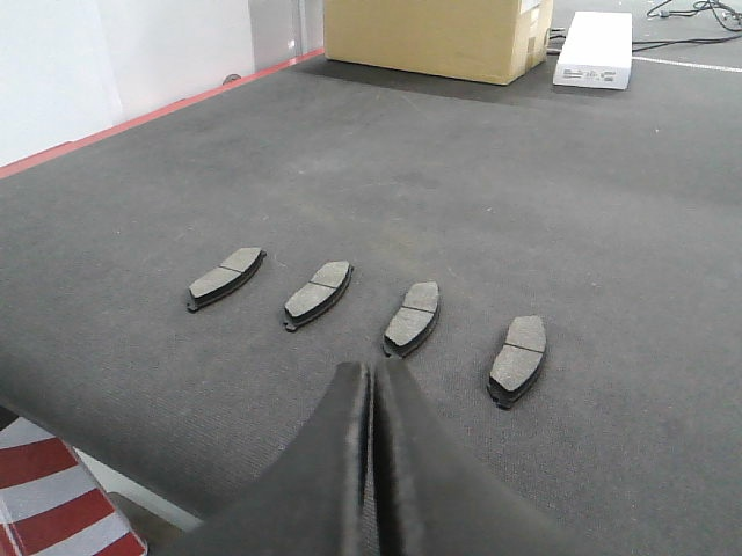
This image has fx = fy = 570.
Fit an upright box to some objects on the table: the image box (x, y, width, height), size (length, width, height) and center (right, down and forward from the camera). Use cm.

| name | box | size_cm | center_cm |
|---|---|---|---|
| gray curved block | [488, 316, 58, 93] | [9.9, 3.4, 1.5] | [12.5, 6.9, 48.8] |

